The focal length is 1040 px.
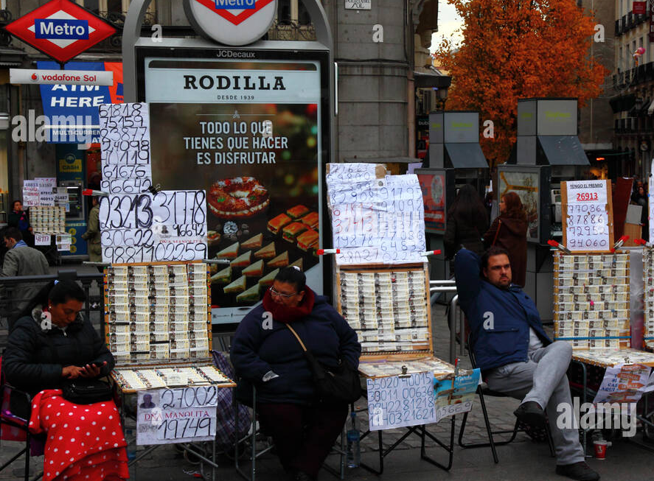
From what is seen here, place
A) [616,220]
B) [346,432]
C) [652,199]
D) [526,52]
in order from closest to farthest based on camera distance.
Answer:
[346,432] < [652,199] < [616,220] < [526,52]

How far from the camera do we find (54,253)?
69.6 feet

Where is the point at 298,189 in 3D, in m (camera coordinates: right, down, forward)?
(-0.23, -0.42, 8.61)

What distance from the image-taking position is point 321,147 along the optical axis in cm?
861

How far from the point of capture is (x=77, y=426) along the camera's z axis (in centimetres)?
613

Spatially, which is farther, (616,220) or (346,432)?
(616,220)

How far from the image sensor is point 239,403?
7062mm

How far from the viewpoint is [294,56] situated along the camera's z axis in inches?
334

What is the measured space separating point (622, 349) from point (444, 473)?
189 centimetres

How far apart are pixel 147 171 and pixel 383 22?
1916 centimetres

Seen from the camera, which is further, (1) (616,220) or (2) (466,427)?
(1) (616,220)

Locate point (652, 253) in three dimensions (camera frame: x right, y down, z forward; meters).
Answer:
(2.58, 0.10, 8.15)

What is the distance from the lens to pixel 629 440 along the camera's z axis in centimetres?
785

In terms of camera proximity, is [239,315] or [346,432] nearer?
[346,432]

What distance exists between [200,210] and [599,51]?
72228mm

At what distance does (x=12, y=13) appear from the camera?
2304 centimetres

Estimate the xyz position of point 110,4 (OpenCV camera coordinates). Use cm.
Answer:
(-499, -545, 2442)

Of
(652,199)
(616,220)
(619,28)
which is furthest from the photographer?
(619,28)

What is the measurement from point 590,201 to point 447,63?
122 feet

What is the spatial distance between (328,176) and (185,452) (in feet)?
7.55

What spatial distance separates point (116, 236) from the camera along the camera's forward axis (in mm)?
7365

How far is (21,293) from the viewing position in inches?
335

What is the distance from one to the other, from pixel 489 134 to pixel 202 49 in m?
30.0
